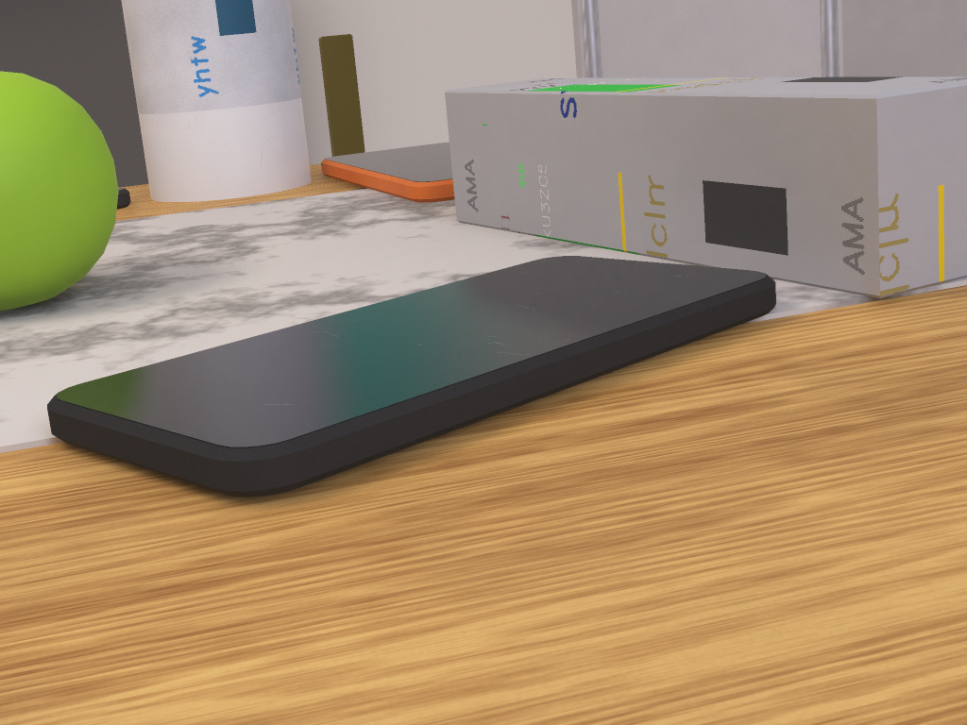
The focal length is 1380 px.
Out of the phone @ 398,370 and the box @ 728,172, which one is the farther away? My answer is the box.
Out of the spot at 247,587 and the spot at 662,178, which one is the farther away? My answer is the spot at 662,178.
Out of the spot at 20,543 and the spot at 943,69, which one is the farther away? My answer is the spot at 943,69.
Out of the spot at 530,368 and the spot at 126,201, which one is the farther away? My answer is the spot at 126,201.
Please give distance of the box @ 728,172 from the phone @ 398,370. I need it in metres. My estimate is 0.132 m.
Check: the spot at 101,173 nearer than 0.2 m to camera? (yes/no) No.
